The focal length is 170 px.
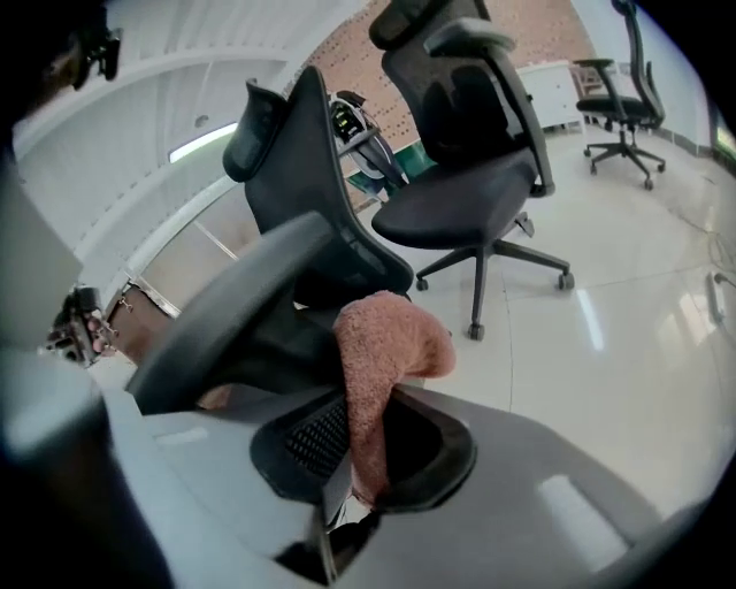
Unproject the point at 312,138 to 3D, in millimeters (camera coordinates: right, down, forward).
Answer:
(-117, -322, 279)

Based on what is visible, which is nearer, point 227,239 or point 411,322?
point 411,322

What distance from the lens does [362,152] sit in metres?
0.572

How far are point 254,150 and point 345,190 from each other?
0.389 m

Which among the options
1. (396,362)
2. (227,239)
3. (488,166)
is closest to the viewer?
(396,362)

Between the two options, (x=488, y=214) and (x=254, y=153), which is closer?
(x=488, y=214)

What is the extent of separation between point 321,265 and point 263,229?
0.315m

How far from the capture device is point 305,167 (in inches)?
12.72

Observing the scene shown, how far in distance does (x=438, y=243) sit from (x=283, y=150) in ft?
1.489

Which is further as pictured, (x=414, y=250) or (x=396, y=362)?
(x=414, y=250)

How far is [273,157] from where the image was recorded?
372mm

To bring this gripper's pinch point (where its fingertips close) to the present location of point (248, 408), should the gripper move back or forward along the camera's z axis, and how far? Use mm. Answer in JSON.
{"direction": "back", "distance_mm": 50}

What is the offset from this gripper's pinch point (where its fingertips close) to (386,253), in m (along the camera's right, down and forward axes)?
(0.041, -0.129, 0.214)

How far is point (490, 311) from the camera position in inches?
23.87

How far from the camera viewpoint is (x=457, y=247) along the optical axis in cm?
34.6

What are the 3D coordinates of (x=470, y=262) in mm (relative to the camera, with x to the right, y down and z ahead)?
(524, -161, 813)

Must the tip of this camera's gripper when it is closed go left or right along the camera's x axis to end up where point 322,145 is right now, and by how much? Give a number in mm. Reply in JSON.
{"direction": "left", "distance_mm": 84}

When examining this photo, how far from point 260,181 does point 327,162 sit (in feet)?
1.093

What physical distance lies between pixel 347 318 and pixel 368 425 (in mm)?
61

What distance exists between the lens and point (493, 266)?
71.3 cm

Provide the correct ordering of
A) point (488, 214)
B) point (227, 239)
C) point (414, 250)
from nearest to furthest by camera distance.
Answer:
point (488, 214) → point (227, 239) → point (414, 250)

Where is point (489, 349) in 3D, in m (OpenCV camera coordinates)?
(0.424, 0.194, 0.526)

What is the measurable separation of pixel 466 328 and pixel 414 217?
466mm

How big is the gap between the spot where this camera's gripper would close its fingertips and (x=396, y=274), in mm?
272

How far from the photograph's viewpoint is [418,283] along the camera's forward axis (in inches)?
35.70

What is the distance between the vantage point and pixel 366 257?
1.123 ft

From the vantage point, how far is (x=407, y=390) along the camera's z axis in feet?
0.276
